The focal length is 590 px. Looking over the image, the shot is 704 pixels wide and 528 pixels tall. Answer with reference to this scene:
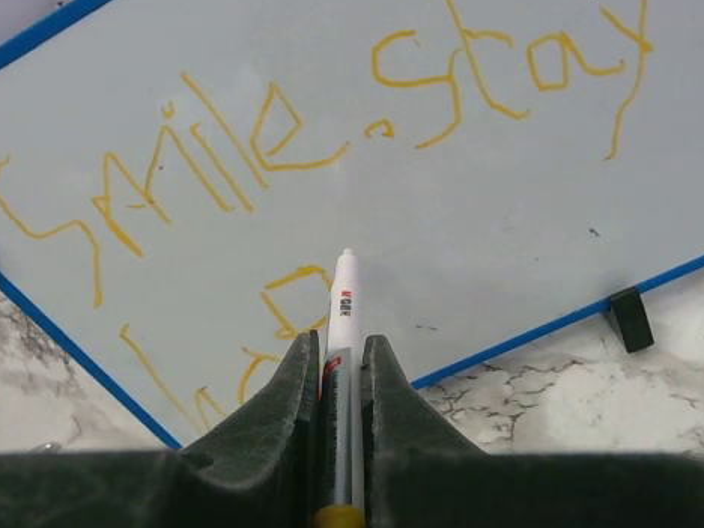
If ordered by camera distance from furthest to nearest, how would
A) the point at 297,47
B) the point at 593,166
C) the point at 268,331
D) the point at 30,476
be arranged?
the point at 268,331 → the point at 593,166 → the point at 297,47 → the point at 30,476

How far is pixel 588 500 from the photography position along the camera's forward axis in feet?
0.107

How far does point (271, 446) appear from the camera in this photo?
3.26 inches

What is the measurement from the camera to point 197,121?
217mm

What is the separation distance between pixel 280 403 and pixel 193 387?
0.193 m

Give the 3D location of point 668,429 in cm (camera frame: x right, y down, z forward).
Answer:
(13.8, 7.2, 24.8)

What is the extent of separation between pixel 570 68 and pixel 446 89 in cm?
4.5

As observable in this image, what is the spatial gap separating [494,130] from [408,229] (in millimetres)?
52

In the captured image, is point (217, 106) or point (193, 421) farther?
point (193, 421)

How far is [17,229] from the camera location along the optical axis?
233mm

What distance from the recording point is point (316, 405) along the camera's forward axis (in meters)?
0.105

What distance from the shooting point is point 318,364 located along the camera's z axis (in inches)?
4.91

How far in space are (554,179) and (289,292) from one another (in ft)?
0.391

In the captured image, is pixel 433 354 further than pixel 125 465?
Yes

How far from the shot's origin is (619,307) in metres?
0.257

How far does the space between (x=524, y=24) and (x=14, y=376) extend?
0.425 metres

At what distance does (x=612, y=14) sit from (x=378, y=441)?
18.2 centimetres

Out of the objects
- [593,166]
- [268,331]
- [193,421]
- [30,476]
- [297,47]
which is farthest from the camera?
[193,421]

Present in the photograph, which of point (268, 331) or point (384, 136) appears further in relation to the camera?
point (268, 331)

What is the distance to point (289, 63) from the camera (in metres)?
0.208

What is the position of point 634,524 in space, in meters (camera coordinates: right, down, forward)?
(0.016, 0.014, 0.032)

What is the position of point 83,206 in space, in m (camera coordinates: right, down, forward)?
(-0.104, -0.022, 0.231)

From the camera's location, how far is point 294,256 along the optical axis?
24.7 cm
